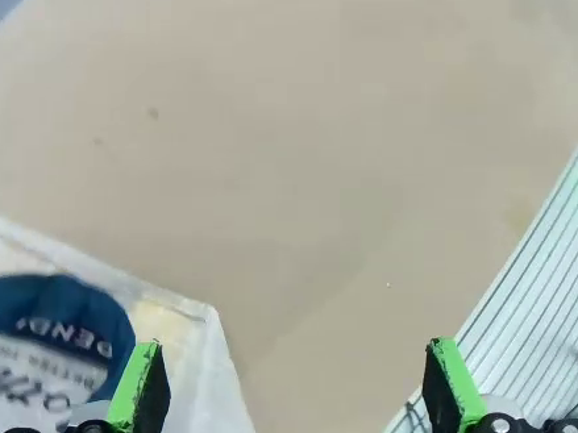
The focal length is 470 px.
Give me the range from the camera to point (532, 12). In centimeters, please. 58.3 cm
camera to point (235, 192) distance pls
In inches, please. 18.1 in
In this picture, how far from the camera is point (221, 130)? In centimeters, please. 46.0 cm
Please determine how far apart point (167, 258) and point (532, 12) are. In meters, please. 0.591 m
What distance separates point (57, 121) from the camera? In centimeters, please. 42.1 cm
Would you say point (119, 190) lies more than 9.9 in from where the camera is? yep
